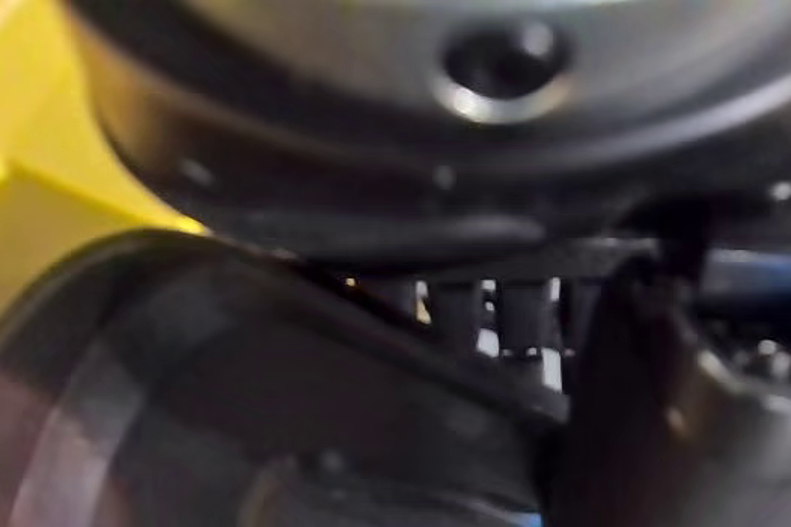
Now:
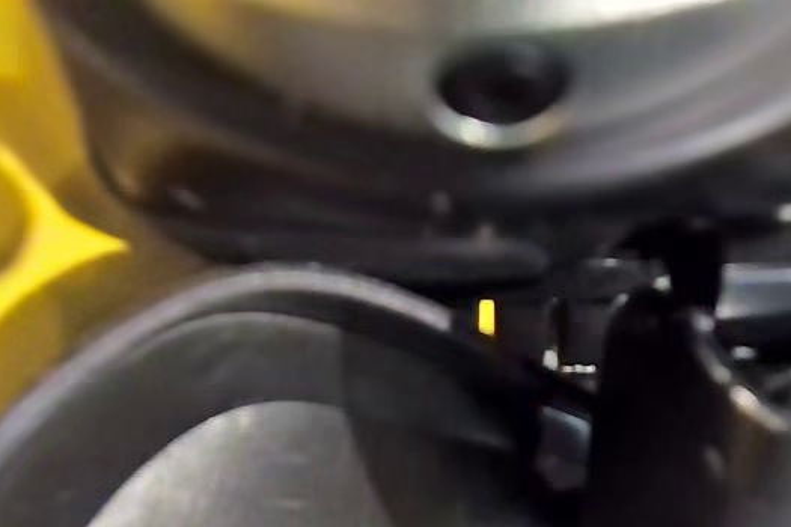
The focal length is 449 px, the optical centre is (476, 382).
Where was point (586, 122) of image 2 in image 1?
moved
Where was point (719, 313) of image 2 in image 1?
moved
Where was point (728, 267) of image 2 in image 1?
moved
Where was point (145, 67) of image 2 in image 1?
on the gripper
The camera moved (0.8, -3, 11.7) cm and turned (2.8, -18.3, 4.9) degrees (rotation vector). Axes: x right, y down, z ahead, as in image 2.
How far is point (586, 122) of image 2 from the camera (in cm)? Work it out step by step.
Match in image 1: it moved, so can't triangulate
Depth ≈ 4.5 cm
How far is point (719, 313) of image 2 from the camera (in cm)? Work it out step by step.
Match in image 1: it moved, so can't triangulate
Depth ≈ 5.2 cm
